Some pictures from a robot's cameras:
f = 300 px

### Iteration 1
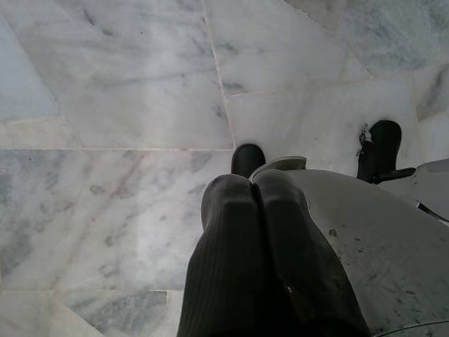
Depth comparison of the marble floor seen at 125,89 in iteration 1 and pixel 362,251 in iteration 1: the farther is the marble floor seen at 125,89 in iteration 1.
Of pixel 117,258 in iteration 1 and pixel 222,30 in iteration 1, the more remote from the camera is pixel 117,258 in iteration 1.

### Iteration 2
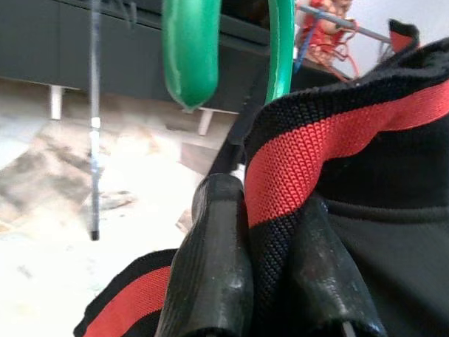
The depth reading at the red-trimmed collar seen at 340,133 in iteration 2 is 6 cm.
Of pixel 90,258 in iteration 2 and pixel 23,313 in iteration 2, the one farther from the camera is pixel 90,258 in iteration 2.
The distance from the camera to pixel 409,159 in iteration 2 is 9 cm.
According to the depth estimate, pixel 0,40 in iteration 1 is 56 cm from the camera.
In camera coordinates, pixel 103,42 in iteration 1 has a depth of 56 cm.
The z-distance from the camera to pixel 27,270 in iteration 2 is 84 cm.
